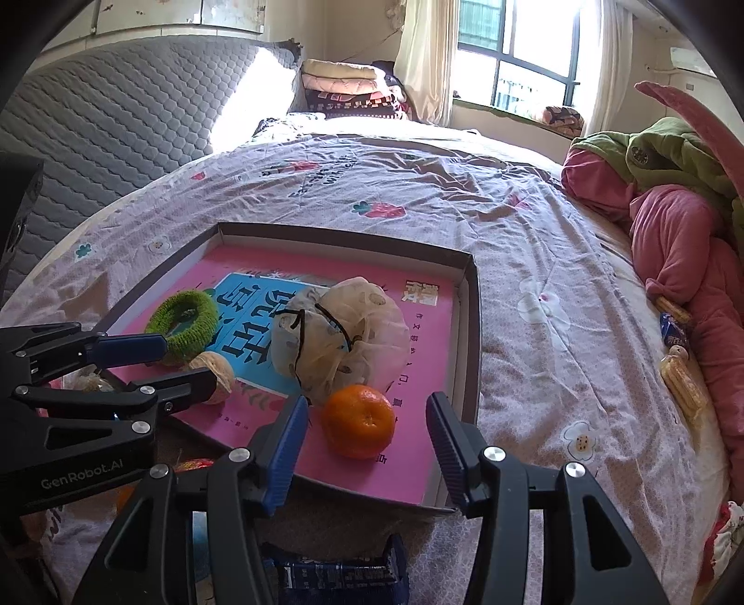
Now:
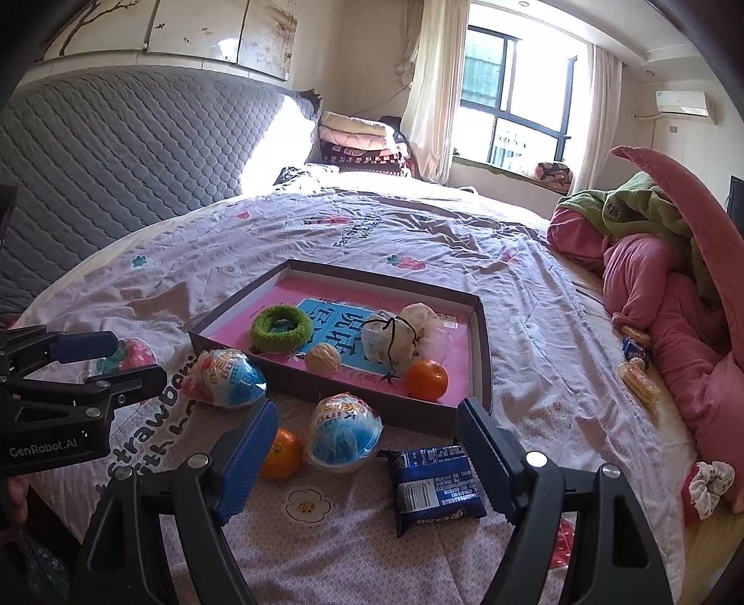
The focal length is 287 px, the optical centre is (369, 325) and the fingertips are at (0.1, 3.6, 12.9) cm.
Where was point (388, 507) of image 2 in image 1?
out of view
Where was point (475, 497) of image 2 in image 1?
out of view
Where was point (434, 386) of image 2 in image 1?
[362, 440]
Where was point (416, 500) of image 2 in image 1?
out of view
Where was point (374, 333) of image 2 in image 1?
[285, 333]
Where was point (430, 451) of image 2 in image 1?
[332, 570]
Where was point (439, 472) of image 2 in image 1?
[345, 601]
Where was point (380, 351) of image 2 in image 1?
[290, 364]
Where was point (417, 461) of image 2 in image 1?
[310, 582]
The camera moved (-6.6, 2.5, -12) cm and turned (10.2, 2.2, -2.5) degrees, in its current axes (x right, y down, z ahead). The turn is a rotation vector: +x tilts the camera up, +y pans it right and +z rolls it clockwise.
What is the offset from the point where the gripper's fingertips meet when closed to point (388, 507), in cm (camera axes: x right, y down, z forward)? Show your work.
Same point in image 1: out of view, so can't triangulate
Depth by eye: about 17.2 cm
Right of the camera: about 1.4 cm
Down from the camera: about 12.8 cm
Offset = (right, down, depth) - fingertips = (1.4, 12.8, 17.2) - (0.1, 3.6, 12.9) = (1.3, 9.2, 4.3) cm
Is that point where the fingertips would close? no
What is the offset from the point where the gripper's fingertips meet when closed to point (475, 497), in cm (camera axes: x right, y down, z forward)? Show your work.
Same point in image 1: out of view, so can't triangulate
Depth by eye: about 16.0 cm
Right of the camera: about 7.3 cm
Down from the camera: about 11.7 cm
Offset = (right, down, depth) - fingertips = (7.3, 11.7, 16.0) - (0.1, 3.6, 12.9) = (7.2, 8.1, 3.1) cm
Is that point where the fingertips would close? no
